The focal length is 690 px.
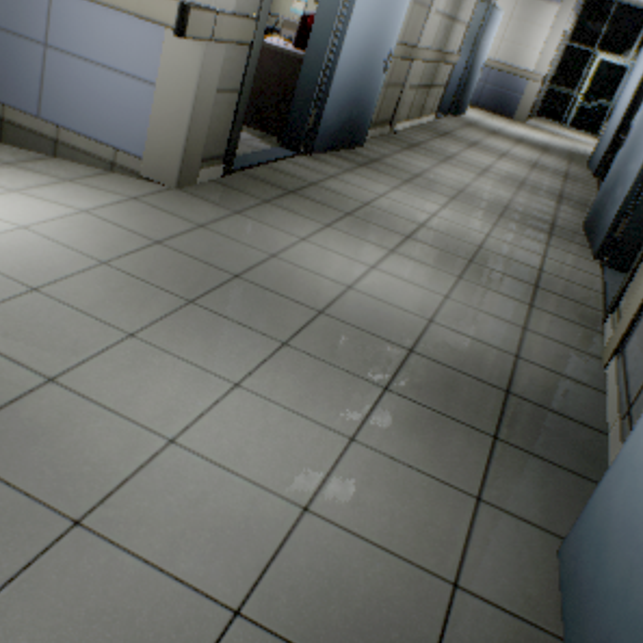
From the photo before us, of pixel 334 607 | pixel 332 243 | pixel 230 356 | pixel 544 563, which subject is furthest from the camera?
pixel 332 243

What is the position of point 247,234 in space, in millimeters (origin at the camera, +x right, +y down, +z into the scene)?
(-477, -532, 4368)

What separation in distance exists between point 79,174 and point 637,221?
4.54 meters

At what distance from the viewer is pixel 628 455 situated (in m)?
2.07

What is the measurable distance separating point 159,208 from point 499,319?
86.8 inches

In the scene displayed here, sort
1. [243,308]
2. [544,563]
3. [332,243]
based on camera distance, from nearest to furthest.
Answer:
[544,563] → [243,308] → [332,243]

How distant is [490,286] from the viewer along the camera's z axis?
4.87 m

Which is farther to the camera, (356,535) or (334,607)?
(356,535)

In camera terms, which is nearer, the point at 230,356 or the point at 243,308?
the point at 230,356

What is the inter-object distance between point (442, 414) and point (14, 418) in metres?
1.74

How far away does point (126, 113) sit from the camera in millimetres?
4762

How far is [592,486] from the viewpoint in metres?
2.84

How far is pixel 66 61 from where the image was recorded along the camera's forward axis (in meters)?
4.80

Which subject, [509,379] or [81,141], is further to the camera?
[81,141]

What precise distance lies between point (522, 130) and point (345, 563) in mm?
15491

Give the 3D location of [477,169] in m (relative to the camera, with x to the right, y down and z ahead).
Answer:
(1.98, -1.93, 9.29)

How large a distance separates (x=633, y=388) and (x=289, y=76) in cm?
485

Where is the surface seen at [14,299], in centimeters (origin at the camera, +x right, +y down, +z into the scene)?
(-128, -8, 278)

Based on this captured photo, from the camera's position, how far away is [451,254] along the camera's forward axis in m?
5.32

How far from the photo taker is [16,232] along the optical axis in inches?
133

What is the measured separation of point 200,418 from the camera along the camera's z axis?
243 centimetres

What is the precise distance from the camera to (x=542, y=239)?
6.68 m

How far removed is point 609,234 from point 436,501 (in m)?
4.63
